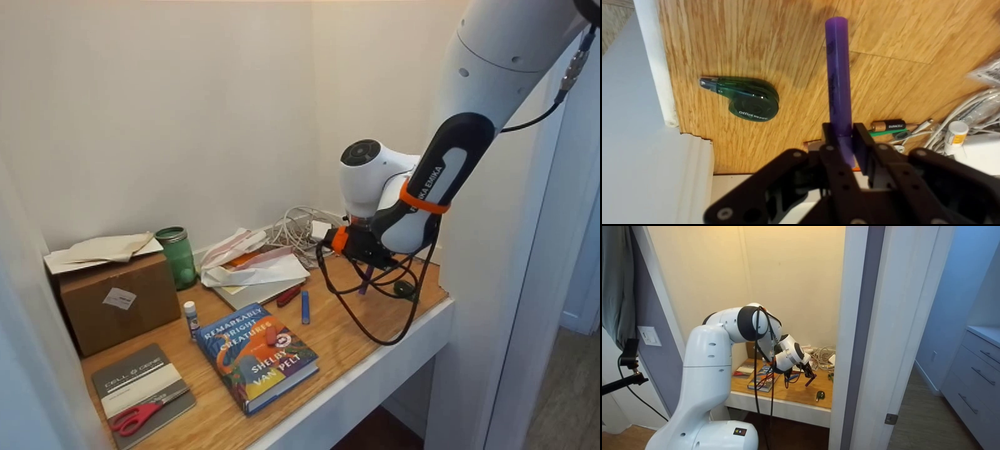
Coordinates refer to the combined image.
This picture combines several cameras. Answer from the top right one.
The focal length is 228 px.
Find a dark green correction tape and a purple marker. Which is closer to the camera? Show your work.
Dark green correction tape: at (752, 101), depth ~ 23.4 cm
Purple marker: at (839, 74), depth ~ 16.5 cm
Comparison: 16.5 < 23.4
Answer: purple marker
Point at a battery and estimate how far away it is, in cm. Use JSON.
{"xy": [887, 125], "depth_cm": 32.0}
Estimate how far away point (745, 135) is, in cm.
31.0
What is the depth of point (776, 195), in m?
0.099
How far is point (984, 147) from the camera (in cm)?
36.3
